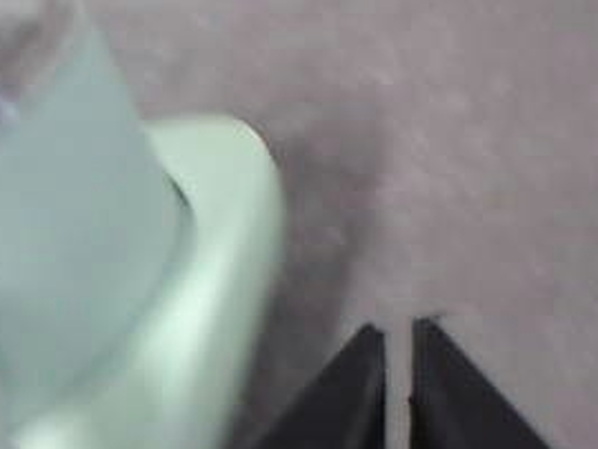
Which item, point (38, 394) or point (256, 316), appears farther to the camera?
point (256, 316)

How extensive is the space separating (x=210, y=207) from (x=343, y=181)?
9.5cm

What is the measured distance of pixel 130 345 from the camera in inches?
12.21

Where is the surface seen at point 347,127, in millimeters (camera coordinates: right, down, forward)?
(22, -45, 461)

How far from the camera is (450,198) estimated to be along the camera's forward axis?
39.6 centimetres

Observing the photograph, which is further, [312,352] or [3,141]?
[312,352]

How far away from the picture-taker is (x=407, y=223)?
39.3 cm

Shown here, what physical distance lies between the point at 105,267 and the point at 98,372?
3.0 cm

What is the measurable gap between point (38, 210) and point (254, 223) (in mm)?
87

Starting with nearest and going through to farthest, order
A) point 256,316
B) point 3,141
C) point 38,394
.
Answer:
point 3,141 → point 38,394 → point 256,316

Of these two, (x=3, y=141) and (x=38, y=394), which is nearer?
(x=3, y=141)

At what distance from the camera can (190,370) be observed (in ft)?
0.979

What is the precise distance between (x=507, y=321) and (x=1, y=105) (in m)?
0.174

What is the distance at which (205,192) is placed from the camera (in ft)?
1.176

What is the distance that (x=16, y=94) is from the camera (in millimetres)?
272

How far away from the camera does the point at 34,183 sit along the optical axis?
0.279 meters

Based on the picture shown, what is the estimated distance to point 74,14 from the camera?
302mm

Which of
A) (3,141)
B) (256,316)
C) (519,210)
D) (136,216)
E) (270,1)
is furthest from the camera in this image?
(270,1)

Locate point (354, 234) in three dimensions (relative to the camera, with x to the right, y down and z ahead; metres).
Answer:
(0.022, 0.004, 0.401)

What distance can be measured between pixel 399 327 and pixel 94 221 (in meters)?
0.115

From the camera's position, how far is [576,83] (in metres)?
0.424

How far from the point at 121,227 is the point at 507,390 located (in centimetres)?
12.9

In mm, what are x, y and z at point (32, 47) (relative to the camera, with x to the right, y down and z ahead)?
(-74, -49, 282)
